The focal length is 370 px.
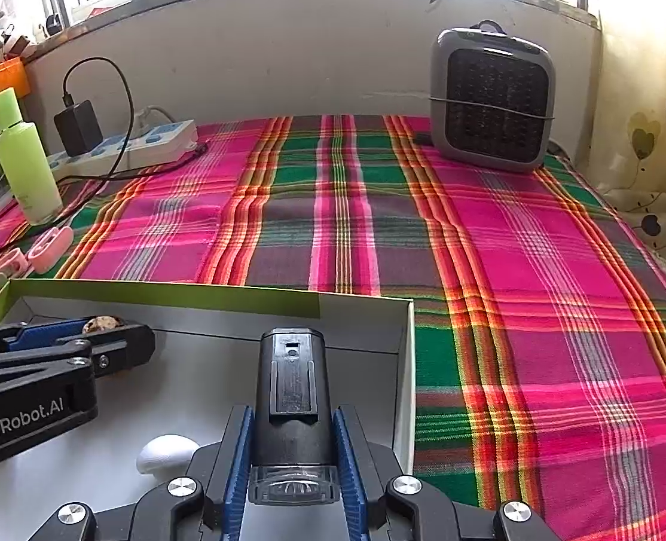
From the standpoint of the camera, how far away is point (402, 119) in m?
0.44

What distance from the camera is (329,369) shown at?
159mm

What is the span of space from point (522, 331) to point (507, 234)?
0.09 m

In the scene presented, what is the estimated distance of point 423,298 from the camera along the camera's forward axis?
0.640 ft

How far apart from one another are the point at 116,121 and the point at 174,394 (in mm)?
555

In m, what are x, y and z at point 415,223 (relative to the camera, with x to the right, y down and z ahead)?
(0.055, -0.033, 0.244)

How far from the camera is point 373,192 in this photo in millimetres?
281

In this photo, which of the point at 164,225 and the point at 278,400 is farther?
the point at 164,225

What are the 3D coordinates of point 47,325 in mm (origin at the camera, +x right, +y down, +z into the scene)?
(-133, 21, 133)

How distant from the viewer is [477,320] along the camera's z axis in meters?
0.18

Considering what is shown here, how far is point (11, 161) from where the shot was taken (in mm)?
248

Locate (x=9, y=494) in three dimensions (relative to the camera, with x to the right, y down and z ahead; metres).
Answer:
(-0.154, 0.102, 0.099)

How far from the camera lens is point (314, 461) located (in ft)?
0.31

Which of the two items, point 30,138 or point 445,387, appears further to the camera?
point 30,138

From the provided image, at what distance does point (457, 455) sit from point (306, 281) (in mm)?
122

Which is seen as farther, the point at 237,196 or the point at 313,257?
the point at 237,196

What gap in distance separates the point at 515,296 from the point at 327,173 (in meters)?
0.19

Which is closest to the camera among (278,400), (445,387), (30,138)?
(278,400)

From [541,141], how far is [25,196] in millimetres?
504

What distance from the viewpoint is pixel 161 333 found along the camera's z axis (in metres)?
0.18

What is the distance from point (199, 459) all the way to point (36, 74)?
2.354 ft

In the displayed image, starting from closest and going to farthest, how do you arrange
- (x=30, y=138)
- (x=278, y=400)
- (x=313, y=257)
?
(x=278, y=400)
(x=313, y=257)
(x=30, y=138)

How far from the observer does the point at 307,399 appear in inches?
4.30
